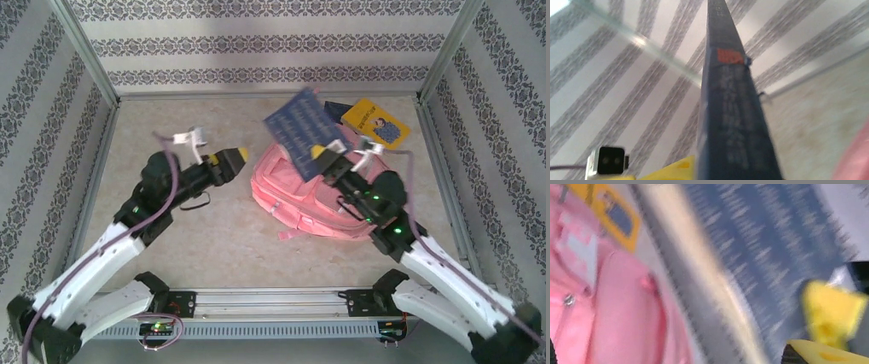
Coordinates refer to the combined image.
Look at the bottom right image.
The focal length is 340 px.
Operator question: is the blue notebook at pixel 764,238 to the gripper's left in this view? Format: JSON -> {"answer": false}
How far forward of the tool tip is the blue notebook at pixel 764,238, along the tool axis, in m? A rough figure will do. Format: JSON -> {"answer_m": 0.12}
